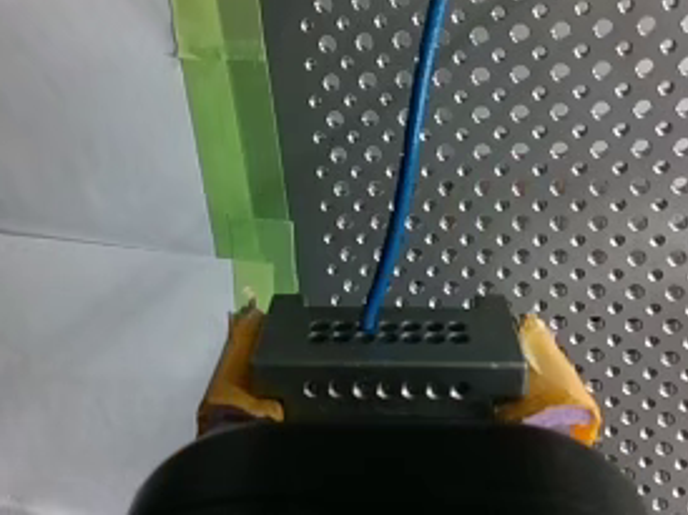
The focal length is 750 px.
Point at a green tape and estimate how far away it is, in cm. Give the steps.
Pixel: (232, 164)
Edge pixels: (191, 112), (271, 101)
Apparent size = √((271 - 191)² + (112 - 101)²) = 81 px
Actual size ≈ 4.8 cm
Depth = focal length × actual size / apparent size = 750 × 4.8 / 81 = 44.4 cm
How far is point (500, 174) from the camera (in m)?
0.406
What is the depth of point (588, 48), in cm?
37.6
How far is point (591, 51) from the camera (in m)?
0.374
